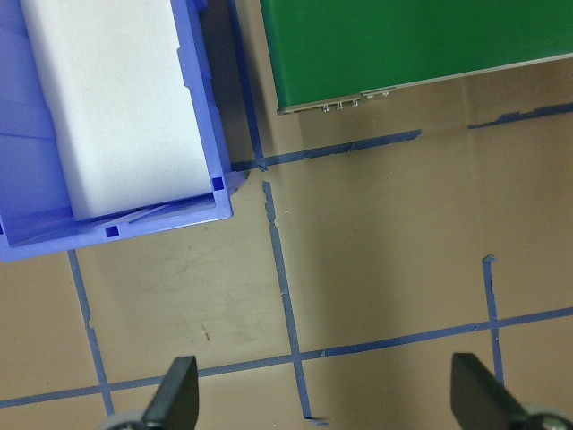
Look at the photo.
**Question:** What is the distance between the camera and the spot at pixel (314, 43), in centimetres? Leave out the unit.
**Answer:** 37.3

**Question:** What's the range from the camera to the spot at pixel (454, 74), in centimetres? Leave out the unit.
**Answer:** 37.1

**Question:** how far away is the spot at pixel (163, 229) from the spot at pixel (314, 43)
In centimetres, please. Leave out the unit.
**Answer:** 21.1

**Question:** What depth would a depth sensor at the camera report for the spot at pixel (163, 229), in centimetres? Leave out the unit.
**Answer:** 34.0

**Question:** Which lies at the greater depth: the spot at pixel (286, 41) or the spot at pixel (210, 42)?
**Answer:** spot at pixel (210, 42)

